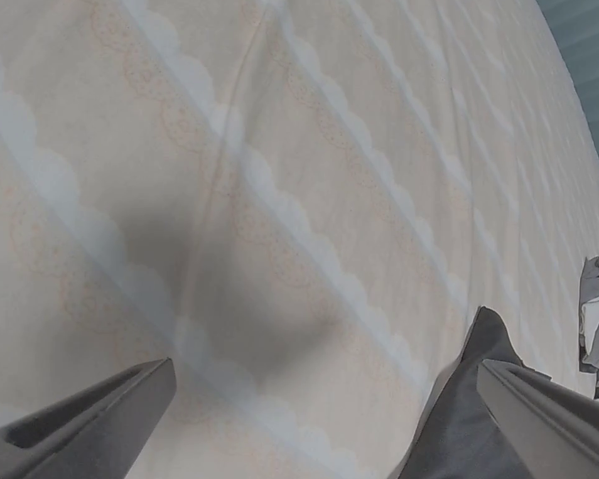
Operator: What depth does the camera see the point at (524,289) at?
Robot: 13.0 in.
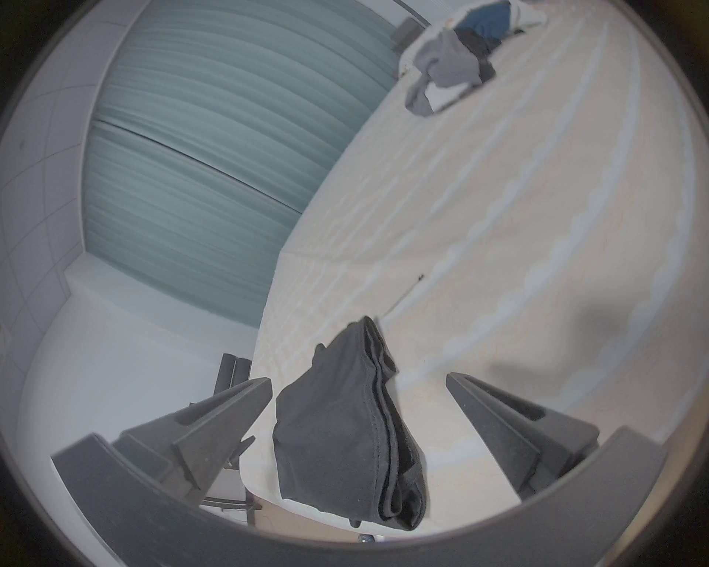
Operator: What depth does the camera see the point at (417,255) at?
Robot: 8.7 in.
